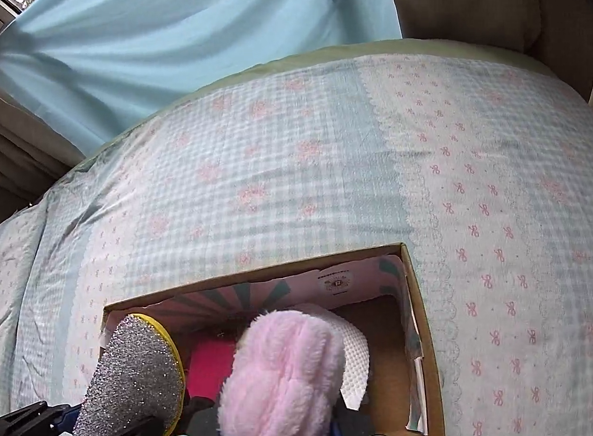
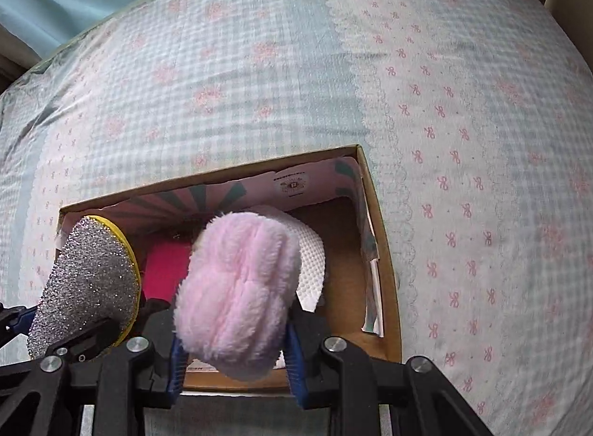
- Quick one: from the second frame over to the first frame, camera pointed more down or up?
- Up
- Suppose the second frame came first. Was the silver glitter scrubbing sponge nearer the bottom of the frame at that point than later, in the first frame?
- No
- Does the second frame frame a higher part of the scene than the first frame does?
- No
